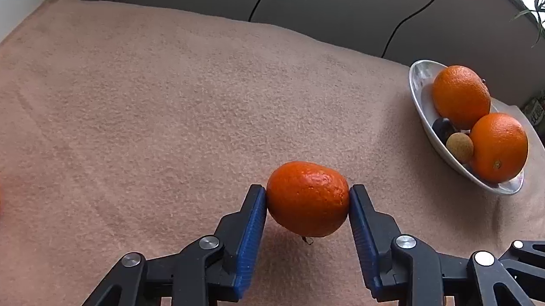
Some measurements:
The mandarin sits 10.7cm from the camera.
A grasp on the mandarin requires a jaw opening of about 3.9cm.
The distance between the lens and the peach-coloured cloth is 17.0cm.
